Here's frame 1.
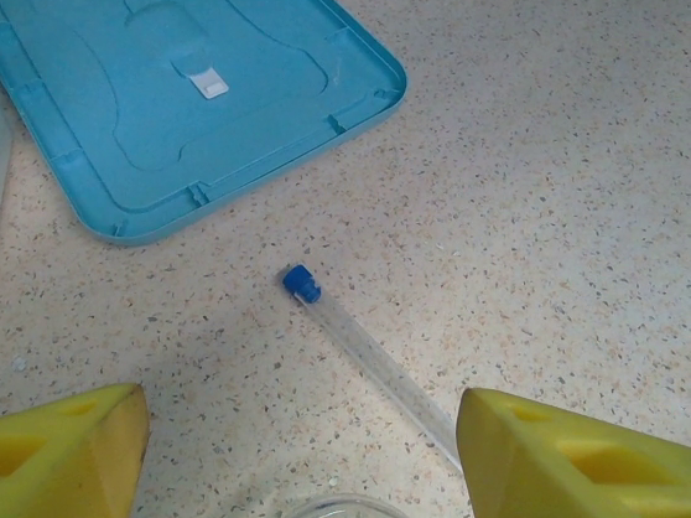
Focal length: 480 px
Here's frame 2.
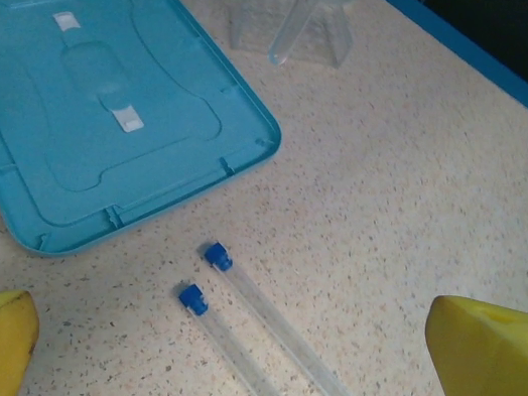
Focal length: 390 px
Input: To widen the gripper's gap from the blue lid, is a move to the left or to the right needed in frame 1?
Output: Right.
